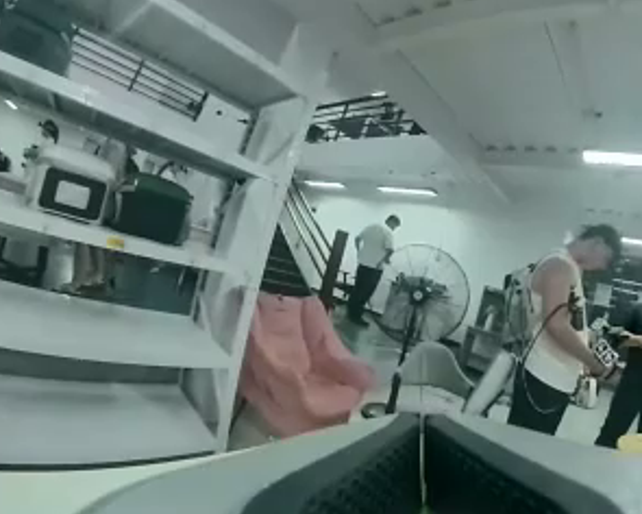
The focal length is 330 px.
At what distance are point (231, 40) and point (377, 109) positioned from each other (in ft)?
16.623

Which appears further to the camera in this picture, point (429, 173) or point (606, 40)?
point (429, 173)

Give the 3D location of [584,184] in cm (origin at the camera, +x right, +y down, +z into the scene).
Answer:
(327.4, -96.3, 324.1)

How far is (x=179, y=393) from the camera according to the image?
1948 millimetres

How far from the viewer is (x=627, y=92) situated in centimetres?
158.3

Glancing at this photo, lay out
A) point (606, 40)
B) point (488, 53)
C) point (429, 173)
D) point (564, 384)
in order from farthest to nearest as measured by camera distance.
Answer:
point (429, 173)
point (488, 53)
point (606, 40)
point (564, 384)

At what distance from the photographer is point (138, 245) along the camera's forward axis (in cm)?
121.8

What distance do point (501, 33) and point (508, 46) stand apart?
0.140m

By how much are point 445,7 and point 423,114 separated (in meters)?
1.202

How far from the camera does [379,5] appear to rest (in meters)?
2.037

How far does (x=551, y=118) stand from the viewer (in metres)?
2.395

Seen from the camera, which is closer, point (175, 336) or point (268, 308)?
point (175, 336)

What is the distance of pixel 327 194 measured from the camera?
6.777m

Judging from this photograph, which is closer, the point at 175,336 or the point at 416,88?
the point at 175,336

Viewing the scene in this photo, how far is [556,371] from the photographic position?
1114 mm

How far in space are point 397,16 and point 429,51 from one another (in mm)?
424

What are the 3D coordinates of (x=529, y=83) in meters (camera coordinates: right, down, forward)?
(1.614, -1.450, 2.120)

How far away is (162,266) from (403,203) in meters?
4.372

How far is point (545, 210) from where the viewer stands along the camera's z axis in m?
3.965

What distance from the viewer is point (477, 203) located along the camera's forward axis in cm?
466.7

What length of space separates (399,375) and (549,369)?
0.867 meters

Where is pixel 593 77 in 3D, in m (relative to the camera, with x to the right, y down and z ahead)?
(1.885, -1.360, 1.670)

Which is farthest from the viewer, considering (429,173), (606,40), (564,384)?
(429,173)
